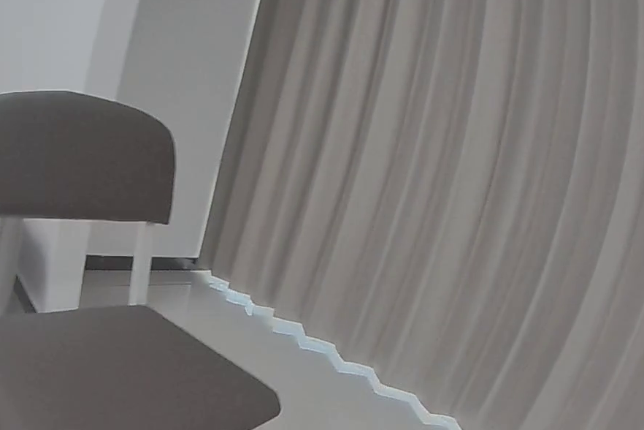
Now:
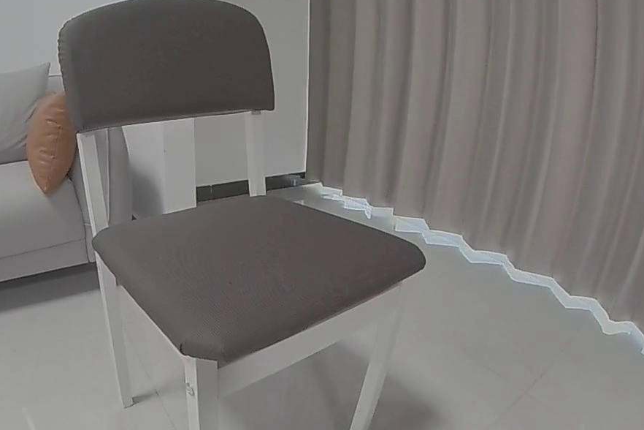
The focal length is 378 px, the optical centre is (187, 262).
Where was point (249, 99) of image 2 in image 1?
[145, 212]
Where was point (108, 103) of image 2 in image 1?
[0, 195]
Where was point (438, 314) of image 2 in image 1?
[299, 423]
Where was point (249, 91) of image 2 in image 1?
[146, 204]
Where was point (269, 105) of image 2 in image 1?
[164, 220]
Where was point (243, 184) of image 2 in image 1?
[130, 264]
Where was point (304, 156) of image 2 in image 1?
[199, 241]
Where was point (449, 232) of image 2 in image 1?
[322, 340]
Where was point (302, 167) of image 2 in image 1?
[196, 252]
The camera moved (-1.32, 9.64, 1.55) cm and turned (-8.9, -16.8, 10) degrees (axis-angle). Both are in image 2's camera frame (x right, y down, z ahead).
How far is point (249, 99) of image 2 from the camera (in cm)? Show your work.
Same point in image 1: (145, 212)
Lens distortion: too large to triangulate
Depth ≈ 65.4 cm
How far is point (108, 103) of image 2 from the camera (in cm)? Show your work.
Same point in image 1: (0, 195)
Lens distortion: too large to triangulate
Depth ≈ 54.8 cm
